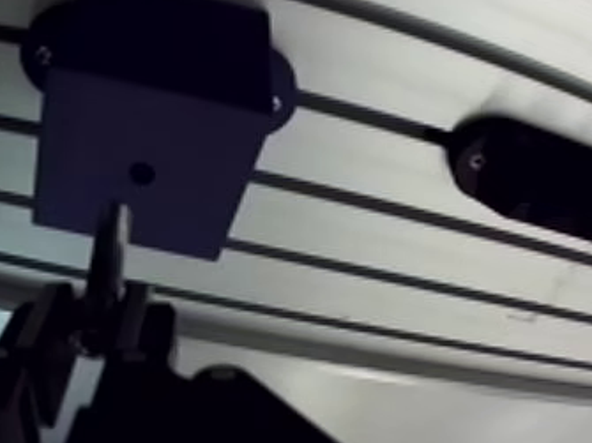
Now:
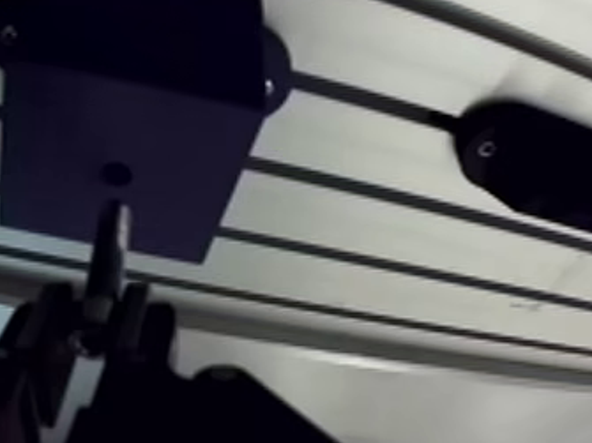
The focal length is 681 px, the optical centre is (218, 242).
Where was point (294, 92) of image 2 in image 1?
[299, 110]
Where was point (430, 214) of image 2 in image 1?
[428, 226]
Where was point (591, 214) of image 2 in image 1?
[574, 217]
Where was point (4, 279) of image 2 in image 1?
[25, 289]
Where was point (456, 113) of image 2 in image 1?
[447, 128]
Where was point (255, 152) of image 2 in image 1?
[261, 165]
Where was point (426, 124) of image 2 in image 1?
[420, 138]
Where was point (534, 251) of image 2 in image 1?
[528, 262]
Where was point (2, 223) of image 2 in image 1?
[36, 221]
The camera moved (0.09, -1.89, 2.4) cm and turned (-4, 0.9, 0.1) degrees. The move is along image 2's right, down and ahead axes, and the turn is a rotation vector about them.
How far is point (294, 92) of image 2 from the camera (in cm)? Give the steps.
Match in image 1: (299, 110)
Lens distortion: small
With the camera's turn undone = (299, 110) rotated by (4, -0.9, -0.1) degrees = (289, 60)
Disparity in y = 60 − 92 = -32 px
Pixels from centre = 60 − 242 = -182 px
Depth = (focal length × move down − pixels from centre × move ahead) ÷ disparity = (681 × (-1.89) − (-182) × 2.4) ÷ (-32) = (-1287.09 − (-436.8)) ÷ (-32) = -850.29 ÷ (-32) = 26.6 cm
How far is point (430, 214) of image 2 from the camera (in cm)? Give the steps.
Match in image 1: (428, 226)
Lens distortion: too large to triangulate
Depth by eye ≈ 32.1 cm
